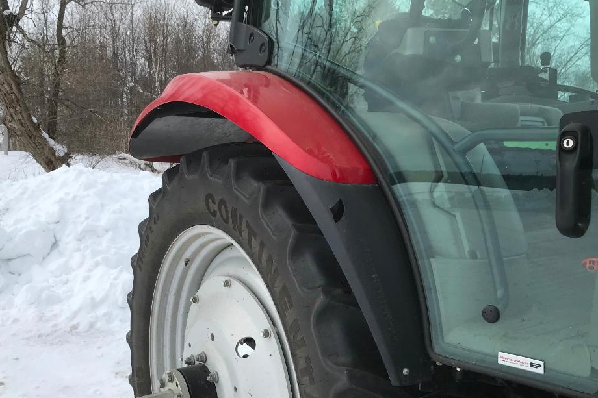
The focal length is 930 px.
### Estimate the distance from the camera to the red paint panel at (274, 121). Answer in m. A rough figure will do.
roughly 2.5 meters

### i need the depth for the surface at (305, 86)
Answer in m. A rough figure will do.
roughly 2.7 meters

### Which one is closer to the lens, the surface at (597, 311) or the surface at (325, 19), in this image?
the surface at (597, 311)

